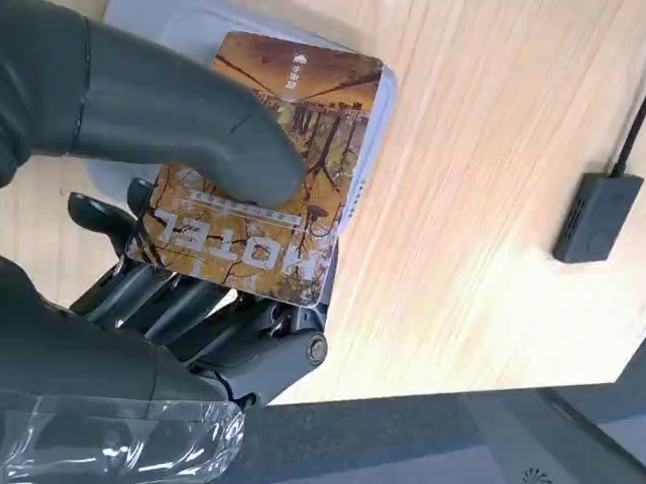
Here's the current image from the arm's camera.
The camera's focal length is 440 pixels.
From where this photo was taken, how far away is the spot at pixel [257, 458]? 149.0 centimetres
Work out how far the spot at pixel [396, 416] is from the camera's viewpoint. 172.4 centimetres
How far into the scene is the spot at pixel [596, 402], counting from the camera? 239.7 centimetres
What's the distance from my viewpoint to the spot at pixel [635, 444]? 287.1 centimetres
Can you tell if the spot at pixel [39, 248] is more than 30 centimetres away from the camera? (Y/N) N
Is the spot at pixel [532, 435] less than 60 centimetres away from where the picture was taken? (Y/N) N
